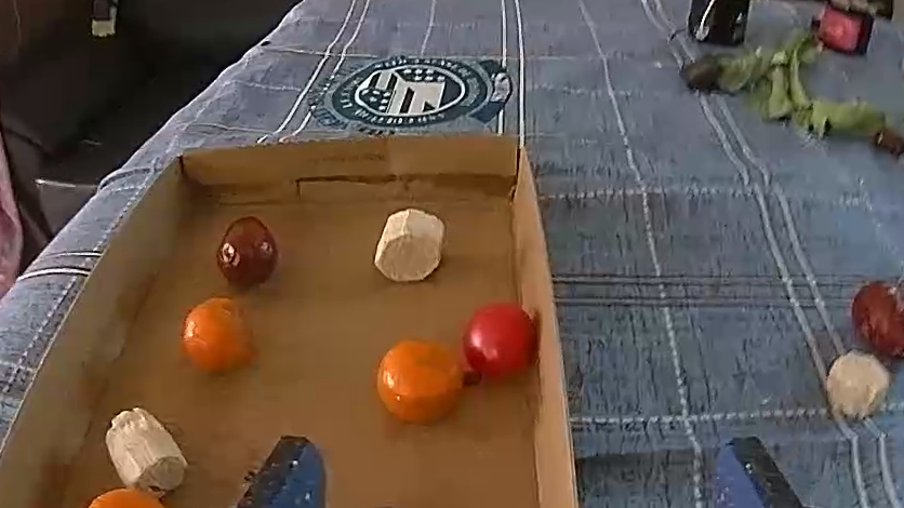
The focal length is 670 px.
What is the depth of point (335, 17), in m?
0.609
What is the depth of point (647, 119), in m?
0.465
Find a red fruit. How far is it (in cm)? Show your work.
Pixel: (499, 338)
Edge pixels: (500, 302), (500, 381)
Apparent size = 381 - 302 = 79 px
Physical size ~ 3.2 cm
Distance from the camera = focal length * physical size / apparent size = 670 * 3.2 / 79 = 27.1 cm
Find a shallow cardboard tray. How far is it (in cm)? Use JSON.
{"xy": [557, 409], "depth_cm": 22.6}
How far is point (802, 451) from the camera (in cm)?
25.0
